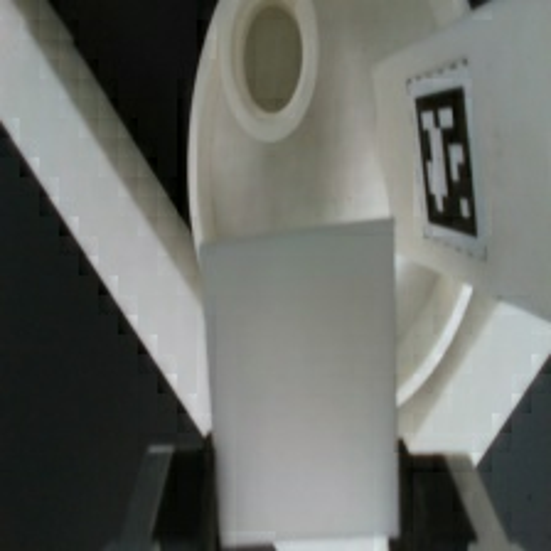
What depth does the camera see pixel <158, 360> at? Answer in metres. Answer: 0.142 metres
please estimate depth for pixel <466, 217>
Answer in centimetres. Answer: 10.0 centimetres
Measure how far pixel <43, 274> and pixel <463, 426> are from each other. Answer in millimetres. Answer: 176 millimetres
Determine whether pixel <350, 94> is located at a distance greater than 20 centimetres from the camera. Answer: nope
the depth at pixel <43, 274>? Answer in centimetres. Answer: 17.2 centimetres
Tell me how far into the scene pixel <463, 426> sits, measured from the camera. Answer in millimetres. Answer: 142 millimetres
